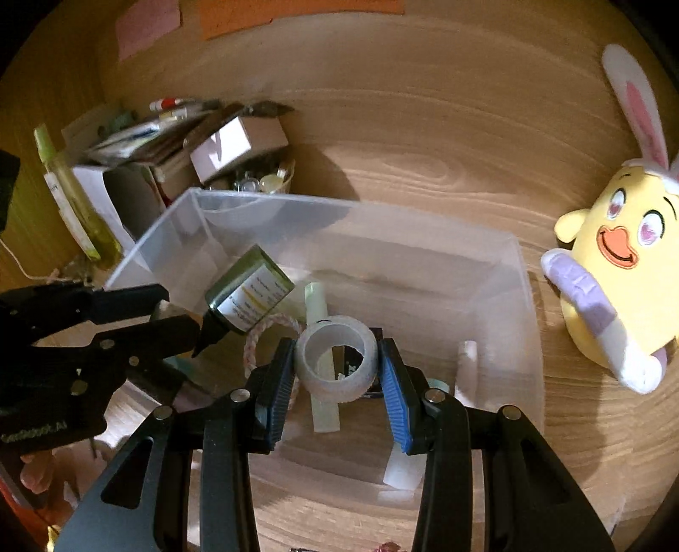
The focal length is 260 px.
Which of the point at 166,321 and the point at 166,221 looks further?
the point at 166,221

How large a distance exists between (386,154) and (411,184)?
0.040 metres

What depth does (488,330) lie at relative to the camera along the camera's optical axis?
158mm

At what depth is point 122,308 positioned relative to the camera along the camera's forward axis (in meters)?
0.115

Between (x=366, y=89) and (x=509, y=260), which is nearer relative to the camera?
(x=509, y=260)

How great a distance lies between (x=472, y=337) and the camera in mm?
178

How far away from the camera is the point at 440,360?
6.70 inches

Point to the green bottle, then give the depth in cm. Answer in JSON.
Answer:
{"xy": [251, 293], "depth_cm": 15.9}

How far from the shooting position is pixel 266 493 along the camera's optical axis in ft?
0.391

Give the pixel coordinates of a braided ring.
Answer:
(263,336)

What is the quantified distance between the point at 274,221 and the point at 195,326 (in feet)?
0.347

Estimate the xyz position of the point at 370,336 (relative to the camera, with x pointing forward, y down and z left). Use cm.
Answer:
(11.1, 2.3, -1.6)

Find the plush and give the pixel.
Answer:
(615, 263)

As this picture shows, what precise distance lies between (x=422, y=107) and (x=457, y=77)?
0.147ft

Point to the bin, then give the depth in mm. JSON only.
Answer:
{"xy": [425, 238], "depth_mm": 165}

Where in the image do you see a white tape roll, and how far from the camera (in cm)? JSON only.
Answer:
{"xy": [338, 361], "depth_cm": 16.7}

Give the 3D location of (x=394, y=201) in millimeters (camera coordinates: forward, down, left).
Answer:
(267, -87, -65)

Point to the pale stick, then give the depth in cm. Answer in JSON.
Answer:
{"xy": [326, 418], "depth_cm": 13.8}

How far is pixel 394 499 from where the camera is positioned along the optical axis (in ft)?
0.374

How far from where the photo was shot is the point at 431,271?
0.185 metres

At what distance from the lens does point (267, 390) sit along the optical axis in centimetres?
8.1

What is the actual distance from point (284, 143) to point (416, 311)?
0.678 feet
